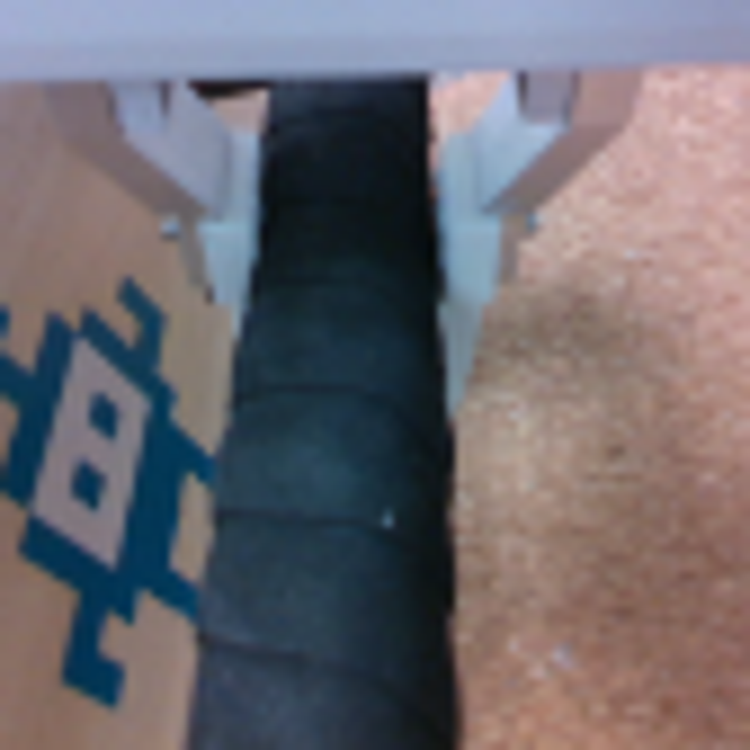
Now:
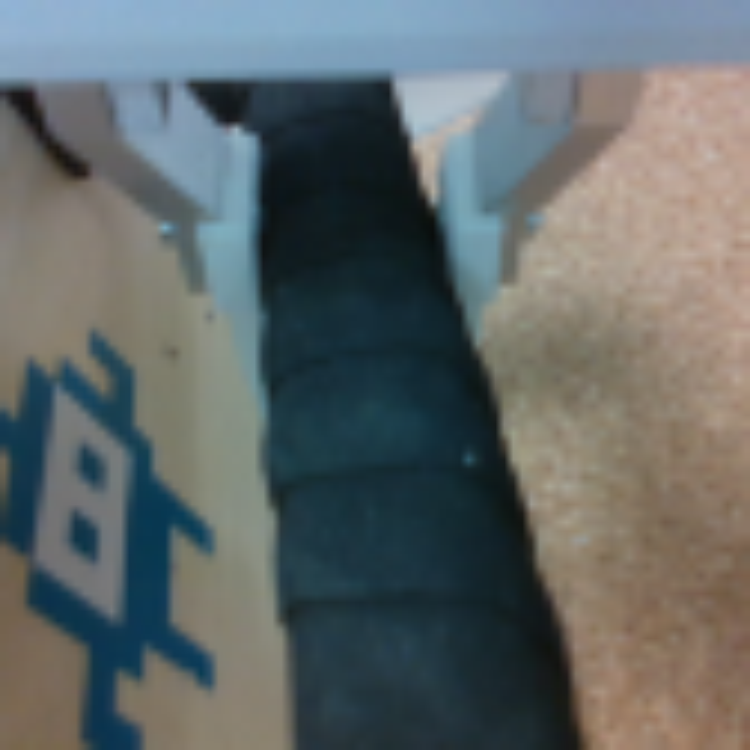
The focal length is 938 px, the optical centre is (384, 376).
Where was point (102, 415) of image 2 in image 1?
moved
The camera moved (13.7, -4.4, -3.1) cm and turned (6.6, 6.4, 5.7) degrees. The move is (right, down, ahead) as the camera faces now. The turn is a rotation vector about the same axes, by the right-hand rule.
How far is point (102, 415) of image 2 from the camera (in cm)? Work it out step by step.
Match in image 1: it moved, so can't triangulate
Depth by eye ≈ 18.2 cm
